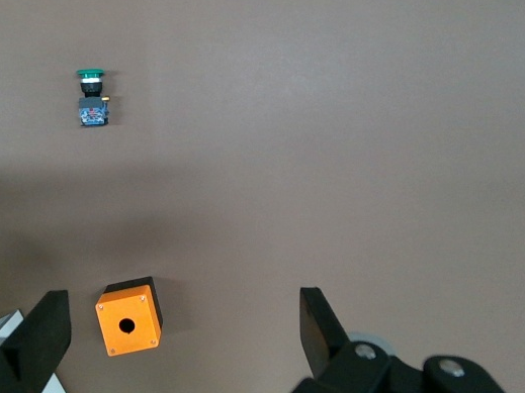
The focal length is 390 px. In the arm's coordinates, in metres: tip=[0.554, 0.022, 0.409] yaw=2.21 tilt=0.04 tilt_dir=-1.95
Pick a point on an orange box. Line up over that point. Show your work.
Orange box: pixel (128, 311)
Spot straight below the gripper: (207, 169)
Error right in the picture ≈ -0.109 m
Error up in the picture ≈ -0.189 m
Picture right, in the arm's axes = (cos(yaw), sin(yaw)) = (cos(2.21), sin(2.21)) = (-0.597, 0.803)
Picture up, in the arm's axes = (-sin(yaw), cos(yaw)) = (-0.803, -0.597)
Move = error right · picture right + error up · picture up = -0.109 · (-0.597, 0.803) + (-0.189) · (-0.803, -0.597) = (0.217, 0.025) m
Target = tip + move = (0.554, 0.022) + (0.217, 0.025) = (0.771, 0.047) m
Distance to move = √(0.217² + 0.025²) = 0.218 m
Lined up already (within 0.02 m)? 0.218 ≥ 0.02, so no
